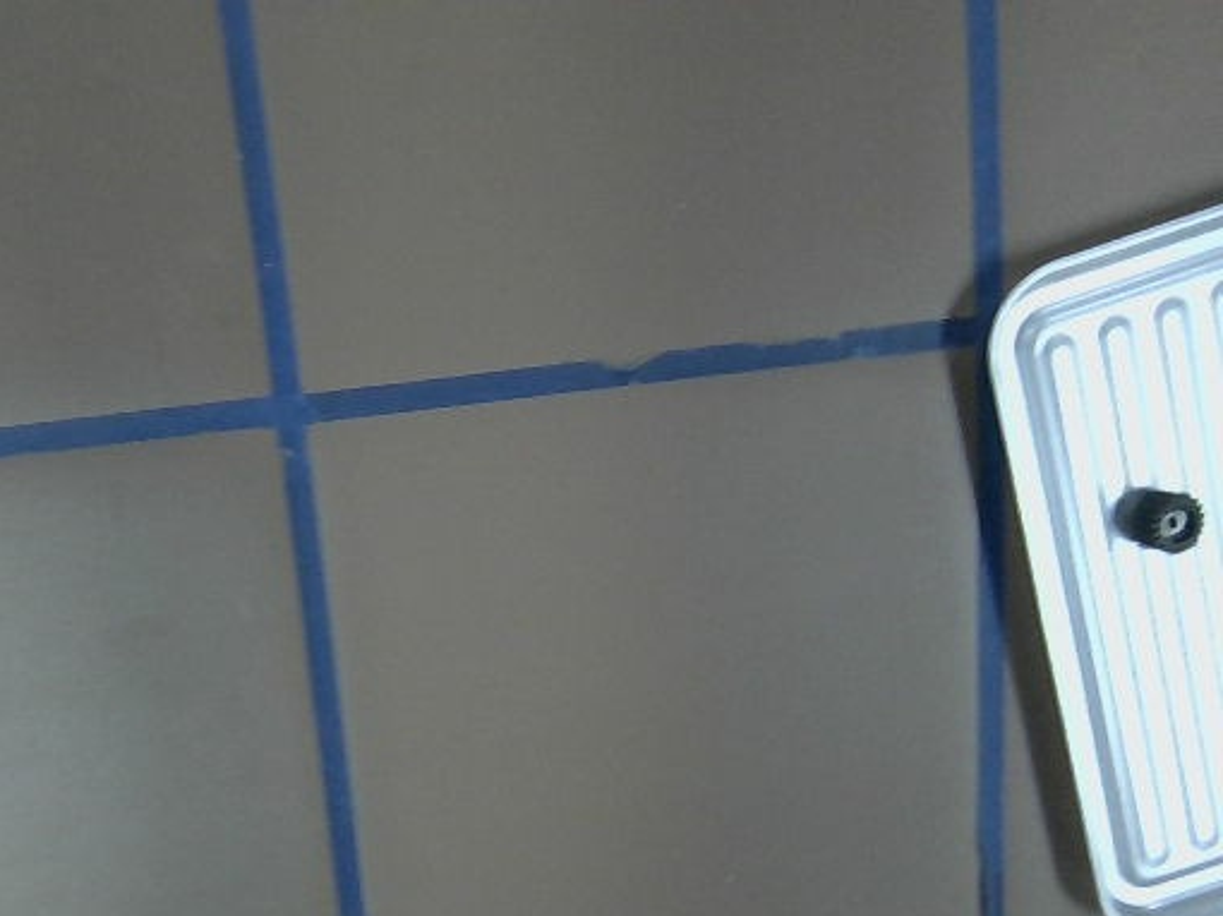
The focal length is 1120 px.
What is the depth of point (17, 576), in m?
0.388
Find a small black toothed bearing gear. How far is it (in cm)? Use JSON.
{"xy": [1157, 516], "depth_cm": 38.8}
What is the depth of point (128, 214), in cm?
36.4
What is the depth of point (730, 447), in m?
0.388
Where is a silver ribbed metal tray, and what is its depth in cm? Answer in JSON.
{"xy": [1109, 341], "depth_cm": 38.5}
